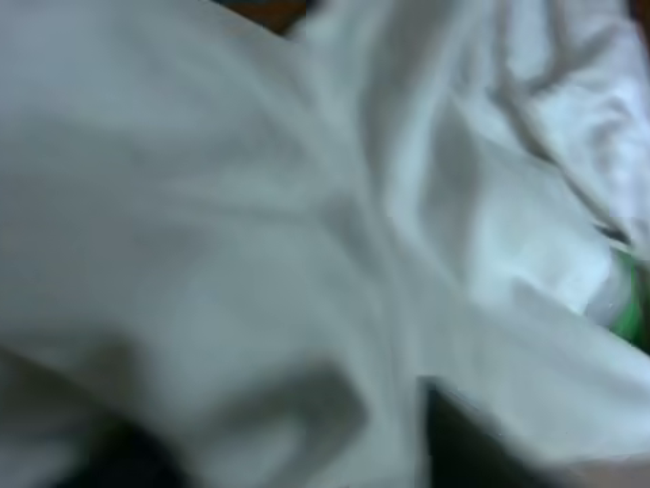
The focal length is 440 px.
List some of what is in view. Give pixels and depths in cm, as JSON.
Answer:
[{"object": "blurred white cloth", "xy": [211, 204], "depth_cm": 11.5}]

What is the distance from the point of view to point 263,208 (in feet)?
0.408

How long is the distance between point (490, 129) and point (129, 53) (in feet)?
0.550

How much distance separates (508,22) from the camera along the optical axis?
255mm

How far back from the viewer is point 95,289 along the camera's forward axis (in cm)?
9.8

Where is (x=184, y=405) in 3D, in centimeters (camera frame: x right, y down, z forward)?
(-3.3, 3.8, 10.1)

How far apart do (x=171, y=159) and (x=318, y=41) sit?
81 mm

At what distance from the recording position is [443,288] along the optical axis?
0.548 feet

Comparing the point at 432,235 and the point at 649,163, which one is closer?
the point at 432,235

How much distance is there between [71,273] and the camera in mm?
97

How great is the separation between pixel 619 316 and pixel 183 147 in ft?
0.834

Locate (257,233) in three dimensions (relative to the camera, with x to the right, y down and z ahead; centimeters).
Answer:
(-1.9, -0.3, 12.1)

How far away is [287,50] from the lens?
0.151 meters

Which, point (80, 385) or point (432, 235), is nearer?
point (80, 385)

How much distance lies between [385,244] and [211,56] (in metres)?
0.082

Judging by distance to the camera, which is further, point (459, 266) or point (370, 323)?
point (459, 266)

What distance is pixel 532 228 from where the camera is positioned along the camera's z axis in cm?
21.4

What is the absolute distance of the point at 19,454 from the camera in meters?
0.084
